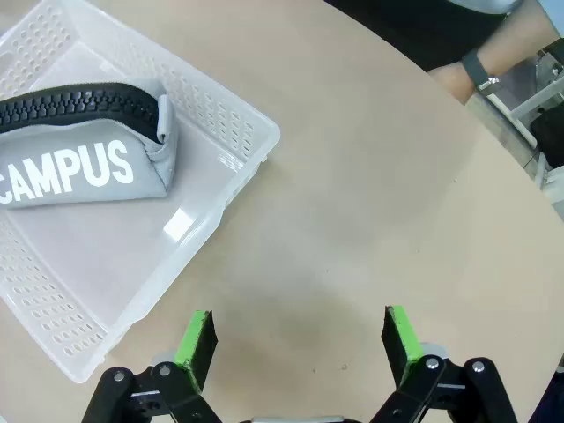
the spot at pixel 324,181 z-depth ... 11 in
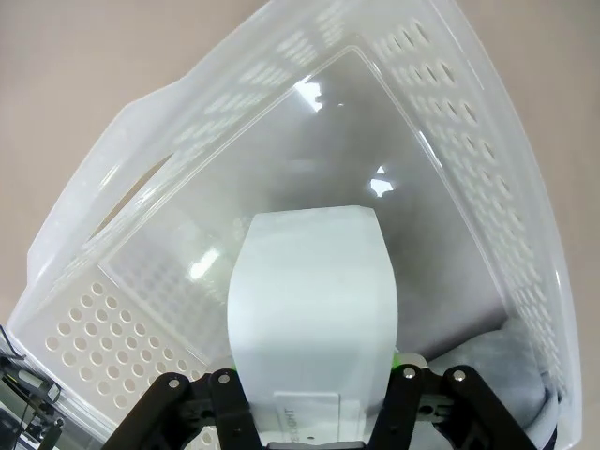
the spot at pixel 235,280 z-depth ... 4 in
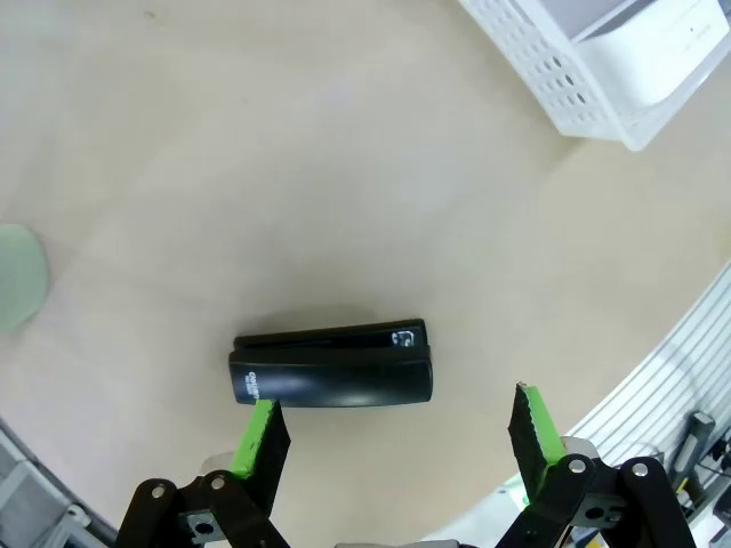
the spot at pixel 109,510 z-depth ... 11 in
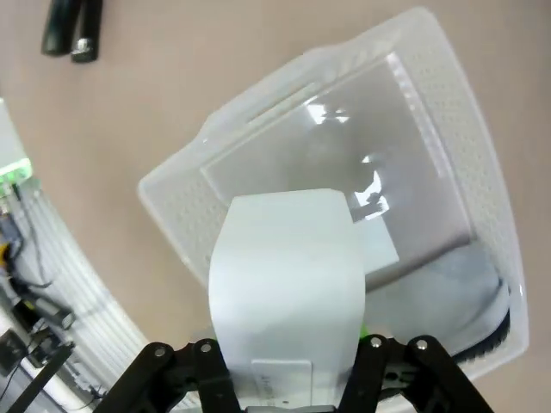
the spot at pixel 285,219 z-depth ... 4 in
